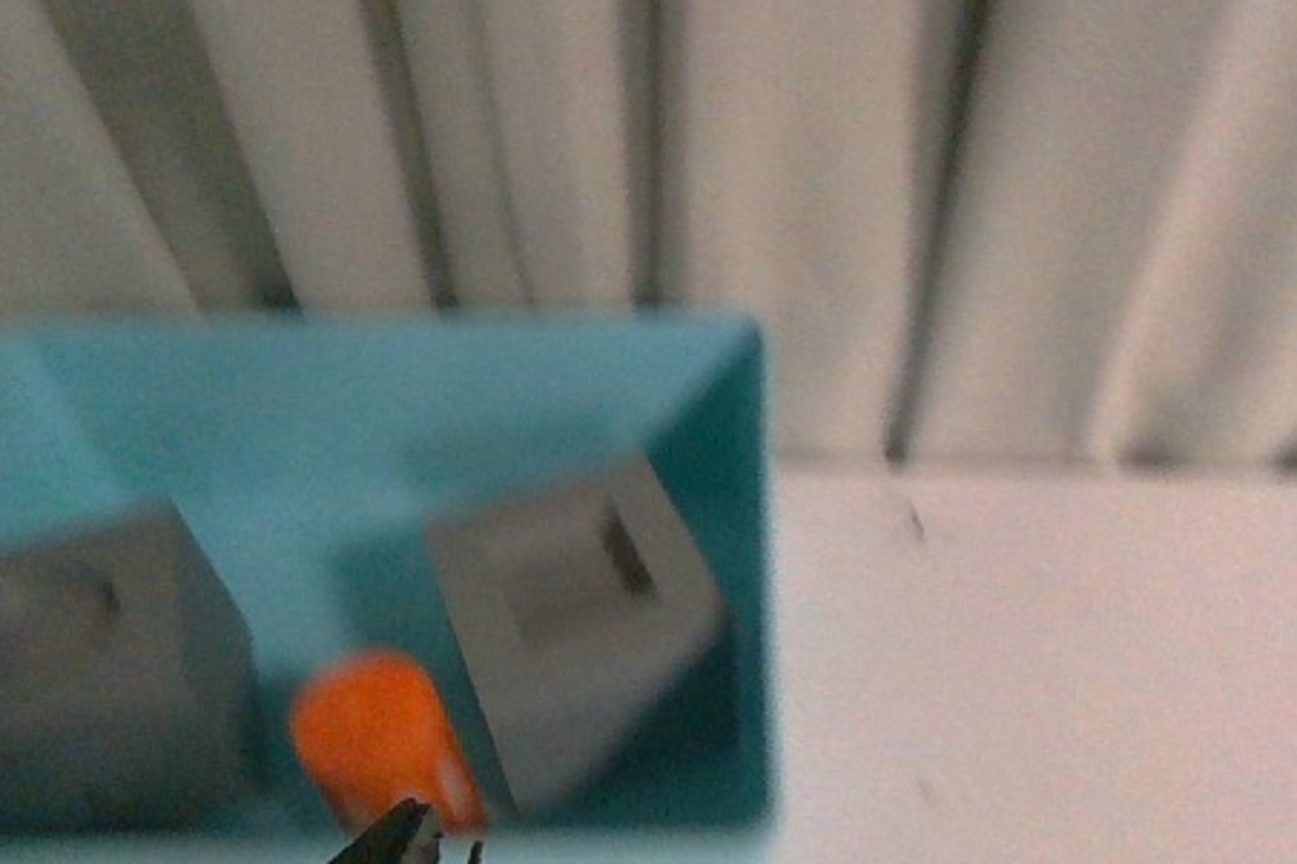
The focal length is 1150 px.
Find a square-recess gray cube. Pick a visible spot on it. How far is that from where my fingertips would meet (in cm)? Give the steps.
Where the fingertips would meet: pixel (854, 810), depth ~ 10.0 cm
Square-recess gray cube: pixel (70, 690), depth ~ 37.1 cm
Forward = object depth - fingertip depth = 37.1 - 10.0 = 27.1 cm
Right of the fingertips ~ -23.5 cm
Down from the fingertips ~ 2.2 cm
Straight-line distance = sqrt(forward**2 + right**2 + down**2) = sqrt(27.1**2 + (-23.5)**2 + 2.2**2) = 35.9 cm
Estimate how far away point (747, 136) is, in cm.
41.2
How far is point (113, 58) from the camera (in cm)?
41.5
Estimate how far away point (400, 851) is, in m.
0.089
